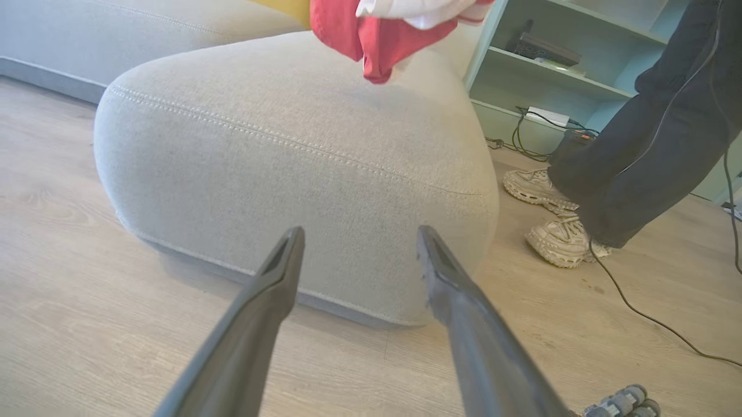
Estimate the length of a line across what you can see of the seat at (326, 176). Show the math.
Actual size ≈ 52.3 cm
Edge pixels: (94, 148), (498, 197)
Size in the image = √((498 - 94)² + (197 - 148)²) = 407 px
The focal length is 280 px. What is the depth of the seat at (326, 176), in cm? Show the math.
Depth = focal length × actual size / size in the image = 280 × 52.3 / 407 = 36.0 cm
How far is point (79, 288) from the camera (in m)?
0.45
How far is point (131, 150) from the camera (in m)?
0.34
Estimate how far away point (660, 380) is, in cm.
59.1
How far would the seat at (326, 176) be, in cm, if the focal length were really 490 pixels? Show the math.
Depth = focal length × actual size / size in the image = 490 × 52.3 / 407 = 63.0 cm
